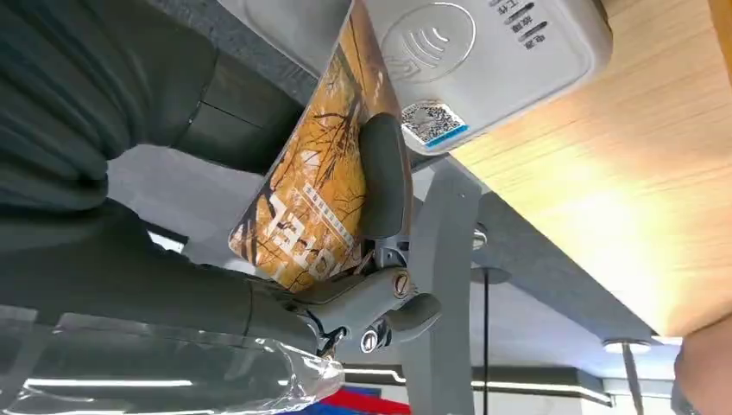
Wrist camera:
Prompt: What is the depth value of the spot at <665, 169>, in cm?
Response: Depth: 19.9 centimeters.

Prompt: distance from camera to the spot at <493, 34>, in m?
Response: Estimated at 0.115 meters.

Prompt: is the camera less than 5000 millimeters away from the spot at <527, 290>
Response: Yes

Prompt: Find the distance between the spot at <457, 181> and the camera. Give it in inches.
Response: That's 56.5 inches.

